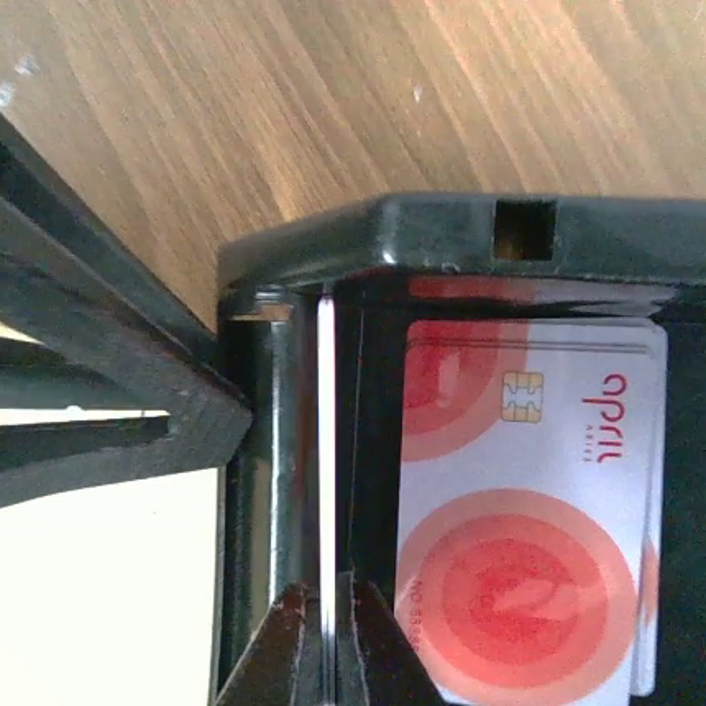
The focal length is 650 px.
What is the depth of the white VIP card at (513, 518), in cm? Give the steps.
Real size ≈ 5.5 cm
Edge pixels: (399, 512), (648, 526)
Size in pixels = √((648 − 399)² + (526 − 512)²) = 249 px
Distance = focal length × real size / size in pixels = 650 × 5.5 / 249 = 14.4 cm
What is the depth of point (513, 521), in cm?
14.6
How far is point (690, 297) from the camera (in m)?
0.090
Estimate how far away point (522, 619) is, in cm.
14.8
